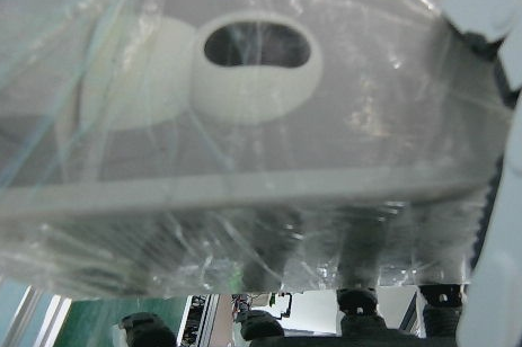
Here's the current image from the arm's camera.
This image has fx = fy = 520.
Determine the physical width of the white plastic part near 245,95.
0.043 metres.
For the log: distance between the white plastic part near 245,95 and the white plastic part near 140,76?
0.039 metres.
